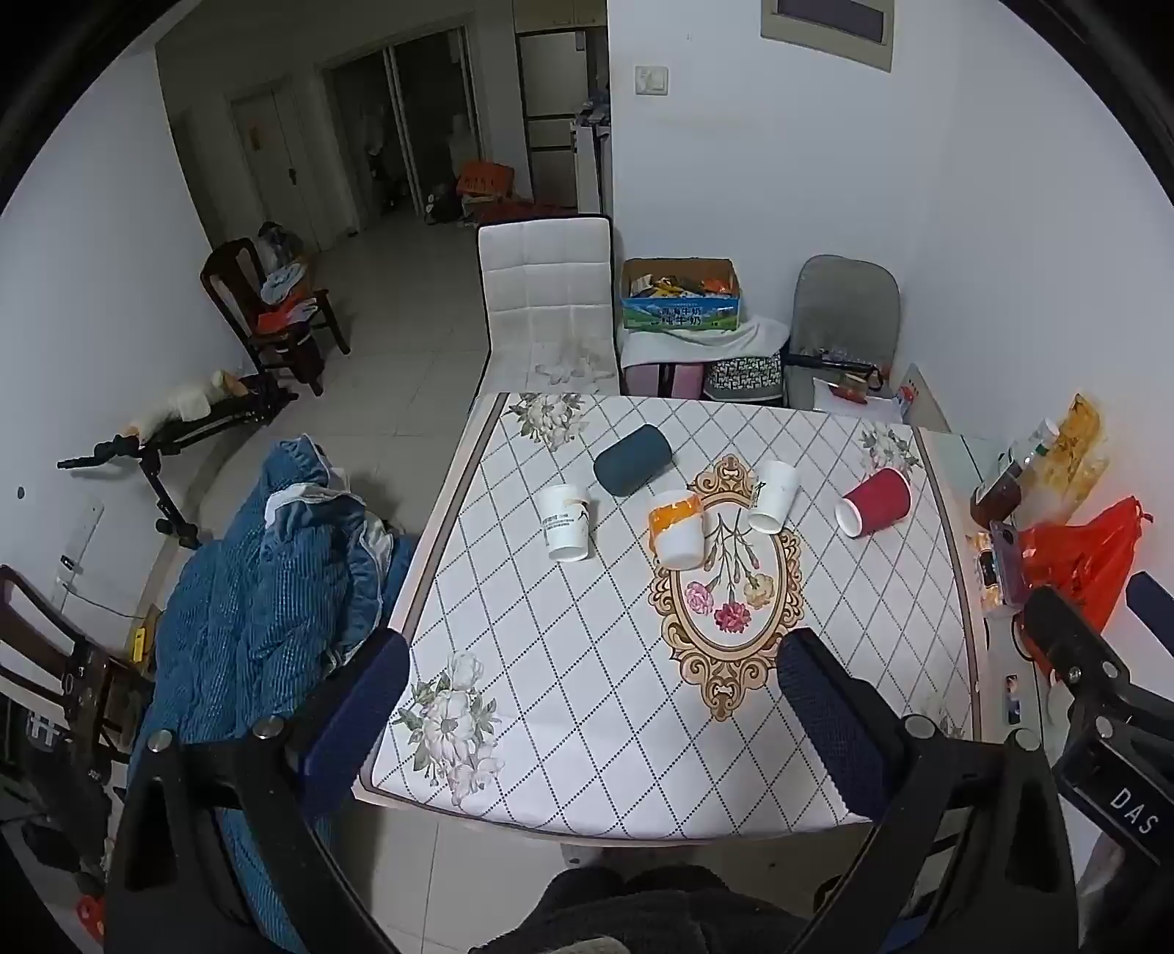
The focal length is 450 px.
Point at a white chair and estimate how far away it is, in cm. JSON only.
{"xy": [547, 309], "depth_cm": 129.3}
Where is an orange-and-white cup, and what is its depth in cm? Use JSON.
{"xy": [679, 535], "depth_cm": 56.4}
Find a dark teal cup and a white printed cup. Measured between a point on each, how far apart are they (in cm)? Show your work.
Dark teal cup: at (633, 459), depth ≈ 64.7 cm
White printed cup: at (563, 522), depth ≈ 58.6 cm
Difference across the image ≈ 13.0 cm
Depth difference = 64.7 - 58.6 = 6.1 cm
Total distance = √(difference across the image² + depth difference²) = √(13.0² + 6.1²) = 14.4 cm
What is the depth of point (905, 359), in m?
1.176
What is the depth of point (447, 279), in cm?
262.8
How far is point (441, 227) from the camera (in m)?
3.293
